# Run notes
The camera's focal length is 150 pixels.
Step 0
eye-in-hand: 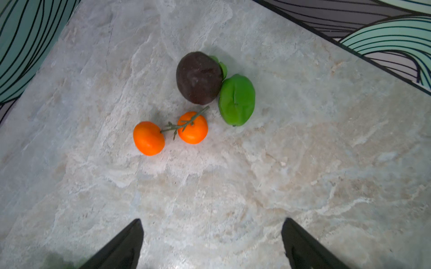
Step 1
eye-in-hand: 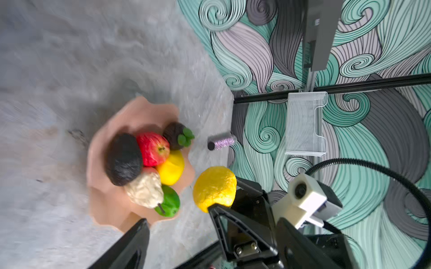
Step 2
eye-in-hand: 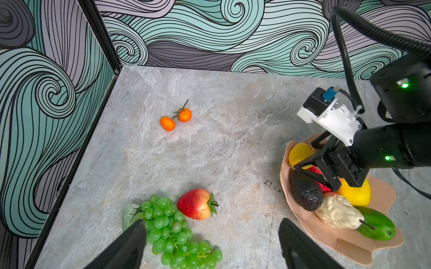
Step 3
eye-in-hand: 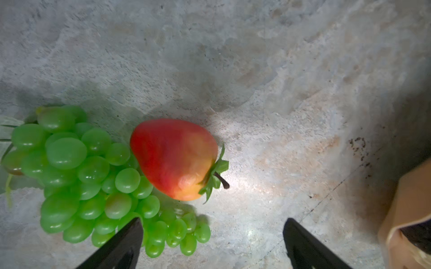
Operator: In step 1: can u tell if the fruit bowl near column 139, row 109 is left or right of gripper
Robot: left
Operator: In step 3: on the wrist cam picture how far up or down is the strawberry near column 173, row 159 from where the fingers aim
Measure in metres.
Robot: 0.029 up
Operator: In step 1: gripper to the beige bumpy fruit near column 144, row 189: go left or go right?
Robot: left
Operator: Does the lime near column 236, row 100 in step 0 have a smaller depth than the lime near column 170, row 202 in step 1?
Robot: yes
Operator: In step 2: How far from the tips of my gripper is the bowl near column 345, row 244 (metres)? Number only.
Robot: 0.359
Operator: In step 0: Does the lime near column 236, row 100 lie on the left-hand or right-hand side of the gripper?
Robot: right
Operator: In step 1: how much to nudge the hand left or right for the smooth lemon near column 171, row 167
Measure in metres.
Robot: 0.087 left
